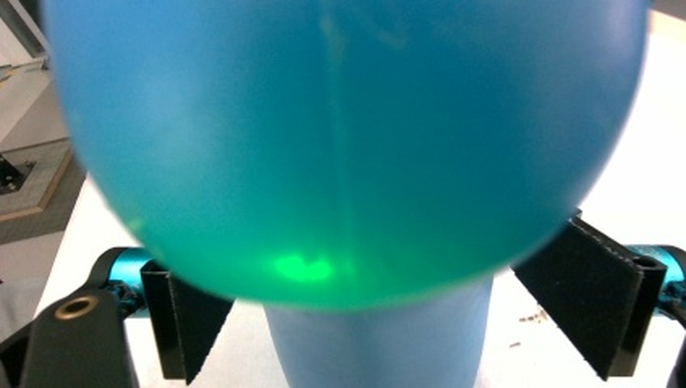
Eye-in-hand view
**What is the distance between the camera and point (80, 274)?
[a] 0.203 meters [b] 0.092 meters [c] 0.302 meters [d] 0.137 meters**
a

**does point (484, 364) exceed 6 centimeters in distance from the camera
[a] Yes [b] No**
a

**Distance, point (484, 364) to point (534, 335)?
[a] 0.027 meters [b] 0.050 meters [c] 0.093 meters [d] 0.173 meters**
a

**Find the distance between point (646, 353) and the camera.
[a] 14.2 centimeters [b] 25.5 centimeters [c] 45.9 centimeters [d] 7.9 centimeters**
a

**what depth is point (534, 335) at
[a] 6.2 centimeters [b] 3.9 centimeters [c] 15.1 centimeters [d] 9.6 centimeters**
c

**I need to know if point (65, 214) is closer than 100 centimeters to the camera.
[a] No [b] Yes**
a

